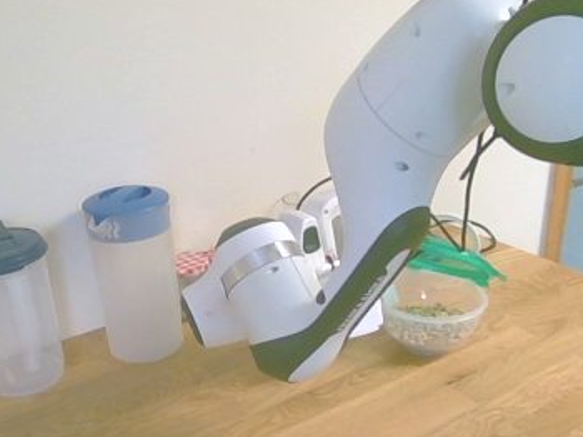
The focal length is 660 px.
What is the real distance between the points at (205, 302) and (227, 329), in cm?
4.4
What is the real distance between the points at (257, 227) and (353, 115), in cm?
21.0
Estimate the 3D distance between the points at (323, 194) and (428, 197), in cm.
28.0
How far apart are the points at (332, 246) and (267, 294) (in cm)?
17.7
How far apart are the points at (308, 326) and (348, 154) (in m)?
0.184
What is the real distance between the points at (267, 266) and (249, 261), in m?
0.020
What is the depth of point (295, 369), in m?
0.658
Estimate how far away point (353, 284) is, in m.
0.578
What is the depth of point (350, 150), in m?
0.525
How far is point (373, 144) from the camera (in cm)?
50.8
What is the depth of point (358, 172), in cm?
52.8
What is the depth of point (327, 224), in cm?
79.7
